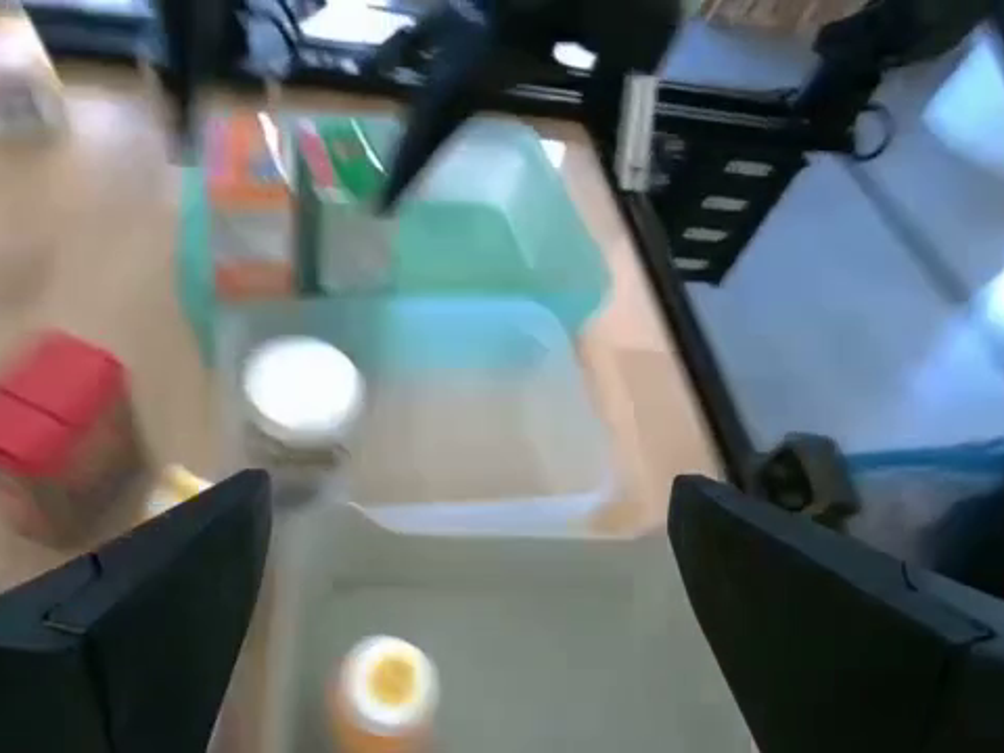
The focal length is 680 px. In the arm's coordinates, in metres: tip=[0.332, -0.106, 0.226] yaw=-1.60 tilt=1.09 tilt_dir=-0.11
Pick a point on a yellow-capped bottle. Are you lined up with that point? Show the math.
Yellow-capped bottle: pixel (390, 685)
Spot straight below the gripper: (372, 737)
Gap right in the picture ≈ 0.004 m
Gap up in the picture ≈ 0.013 m
Picture right, in the arm's axes = (cos(yaw), sin(yaw)) = (cos(-1.60), sin(-1.60)) = (-0.029, -1.000)
Picture up, in the arm's axes = (-sin(yaw), cos(yaw)) = (1.000, -0.029)
Move = gap right * picture right + gap up * picture up = 0.004 * (-0.029, -1.000) + 0.013 * (1.000, -0.029) = (0.013, -0.004) m
Target = tip + move = (0.332, -0.106) + (0.013, -0.004) = (0.345, -0.110) m
Distance to move = sqrt(0.013^2 + (-0.004)^2) = 0.014 m
Lined up (within 0.02 m)? 0.014 < 0.02, so yes
